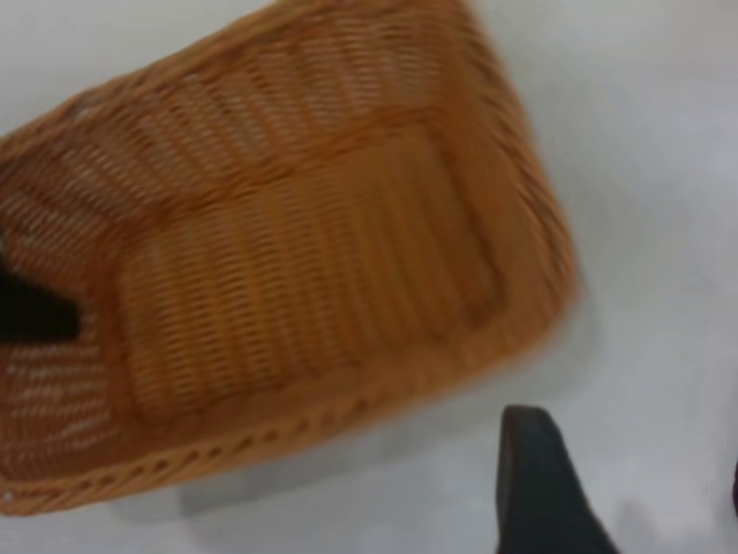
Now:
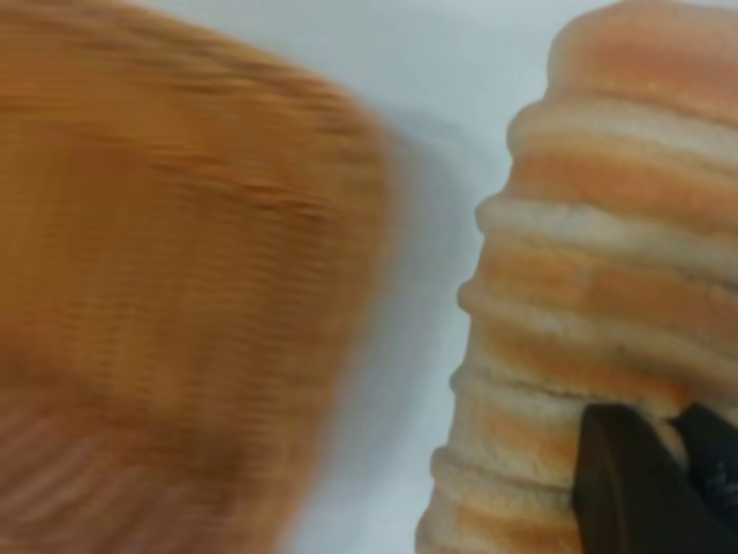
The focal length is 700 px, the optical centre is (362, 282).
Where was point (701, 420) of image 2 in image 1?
on the gripper
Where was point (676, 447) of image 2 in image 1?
on the gripper
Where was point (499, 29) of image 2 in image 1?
[668, 120]
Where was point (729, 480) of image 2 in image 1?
on the gripper
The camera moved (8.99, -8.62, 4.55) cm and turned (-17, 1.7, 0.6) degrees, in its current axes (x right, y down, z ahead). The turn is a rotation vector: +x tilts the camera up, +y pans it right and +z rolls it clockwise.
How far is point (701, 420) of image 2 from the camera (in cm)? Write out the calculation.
Same point in image 1: it moves with the camera, so can't triangulate
Depth by eye ≈ 11.5 cm
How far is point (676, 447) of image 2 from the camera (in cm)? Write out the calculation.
Same point in image 1: it moves with the camera, so can't triangulate
Depth by eye ≈ 11.8 cm
